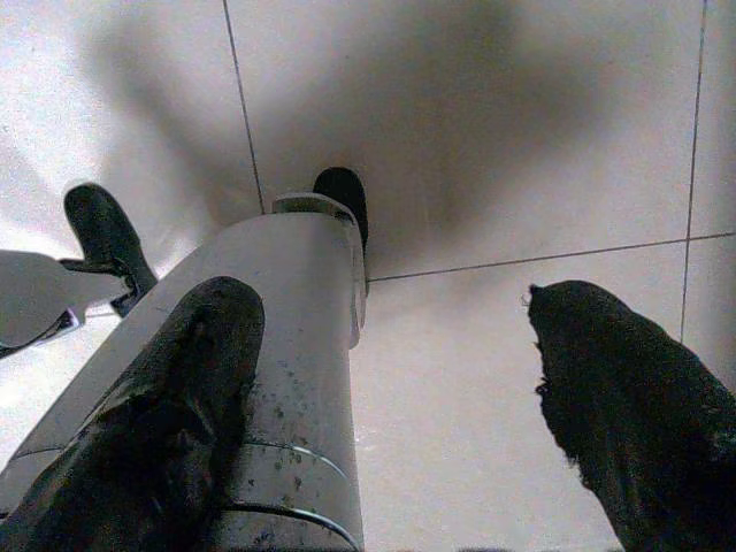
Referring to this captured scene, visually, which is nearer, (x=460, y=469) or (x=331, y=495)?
(x=331, y=495)

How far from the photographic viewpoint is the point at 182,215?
568 millimetres

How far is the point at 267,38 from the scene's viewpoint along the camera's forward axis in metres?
0.51

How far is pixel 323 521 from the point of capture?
0.09 m

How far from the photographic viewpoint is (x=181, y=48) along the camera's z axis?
1.658 ft

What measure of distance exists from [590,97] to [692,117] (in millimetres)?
125

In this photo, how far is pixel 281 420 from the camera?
105mm

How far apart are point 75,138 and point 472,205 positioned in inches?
18.39

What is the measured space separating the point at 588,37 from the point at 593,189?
168mm

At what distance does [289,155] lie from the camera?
55.3cm

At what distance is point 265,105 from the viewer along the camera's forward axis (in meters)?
0.53

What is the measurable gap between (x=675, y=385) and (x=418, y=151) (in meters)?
0.51

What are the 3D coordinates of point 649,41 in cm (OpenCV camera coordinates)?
(31.1, -25.2, 51.5)

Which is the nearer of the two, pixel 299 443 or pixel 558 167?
pixel 299 443

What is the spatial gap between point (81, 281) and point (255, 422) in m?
0.46

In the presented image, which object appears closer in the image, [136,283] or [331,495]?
[331,495]

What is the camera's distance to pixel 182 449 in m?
0.06

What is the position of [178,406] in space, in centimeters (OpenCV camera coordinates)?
(-2.5, 1.8, 6.3)

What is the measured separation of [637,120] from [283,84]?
409 mm

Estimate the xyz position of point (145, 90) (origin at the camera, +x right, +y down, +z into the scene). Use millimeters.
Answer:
(-246, -200, 519)

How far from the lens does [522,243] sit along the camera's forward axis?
0.58m
